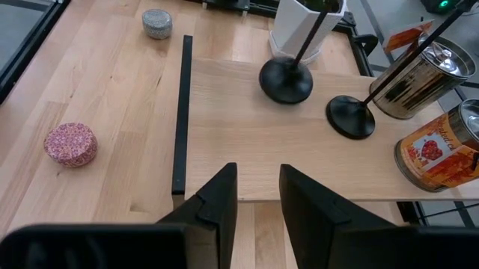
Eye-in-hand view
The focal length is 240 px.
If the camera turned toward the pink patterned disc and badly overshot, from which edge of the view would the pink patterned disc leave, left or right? right
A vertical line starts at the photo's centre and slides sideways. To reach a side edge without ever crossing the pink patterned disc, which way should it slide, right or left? right
